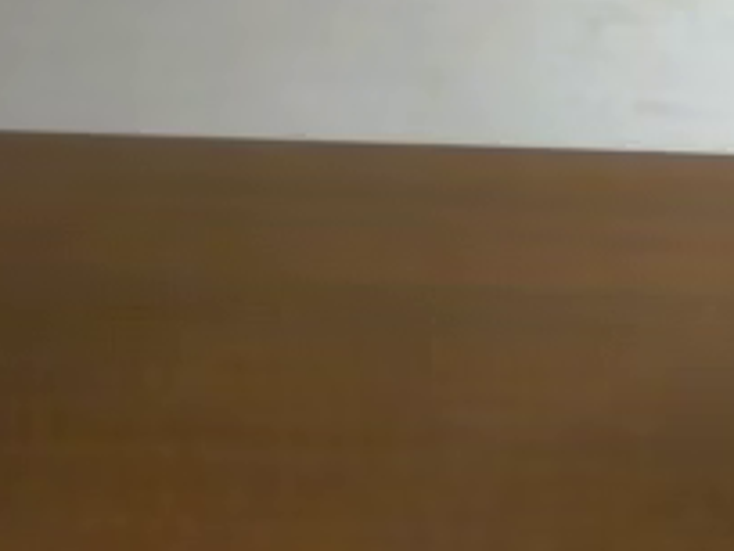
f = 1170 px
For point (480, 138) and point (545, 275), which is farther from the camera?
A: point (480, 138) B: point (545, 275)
A
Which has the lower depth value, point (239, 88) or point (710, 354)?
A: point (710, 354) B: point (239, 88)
A
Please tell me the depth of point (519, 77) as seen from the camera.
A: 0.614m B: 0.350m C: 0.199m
A
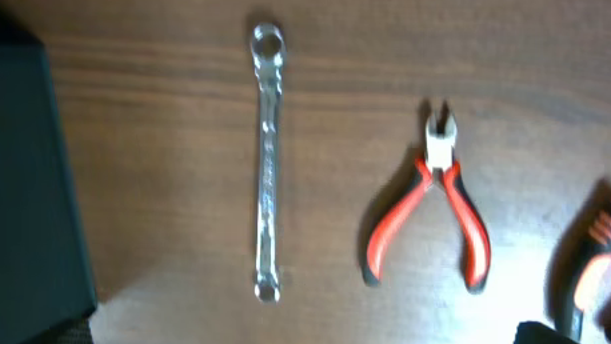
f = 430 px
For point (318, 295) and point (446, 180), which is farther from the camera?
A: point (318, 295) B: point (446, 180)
A
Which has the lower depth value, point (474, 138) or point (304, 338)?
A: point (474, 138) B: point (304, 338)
A
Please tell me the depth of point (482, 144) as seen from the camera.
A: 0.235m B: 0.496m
A
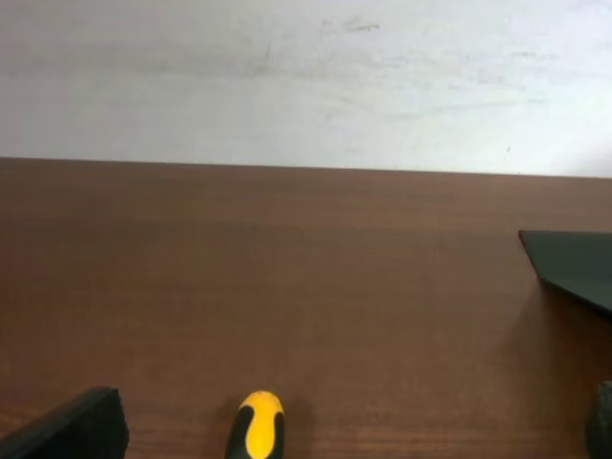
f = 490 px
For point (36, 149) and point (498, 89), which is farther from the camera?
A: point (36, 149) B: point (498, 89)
A
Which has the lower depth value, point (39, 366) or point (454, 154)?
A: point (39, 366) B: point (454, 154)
A
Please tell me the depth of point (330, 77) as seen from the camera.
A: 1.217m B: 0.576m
B
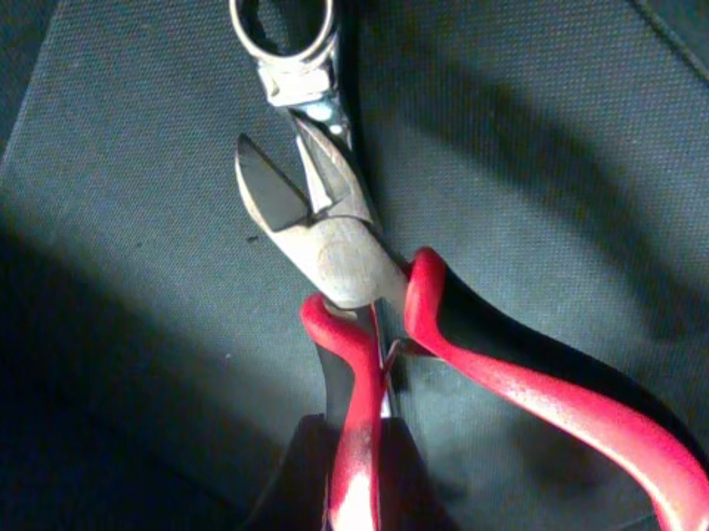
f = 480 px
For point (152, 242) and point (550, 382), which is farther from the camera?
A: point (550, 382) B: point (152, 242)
B
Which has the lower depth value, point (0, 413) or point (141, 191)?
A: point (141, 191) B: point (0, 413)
A
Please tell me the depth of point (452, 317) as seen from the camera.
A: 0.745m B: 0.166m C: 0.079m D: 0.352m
C
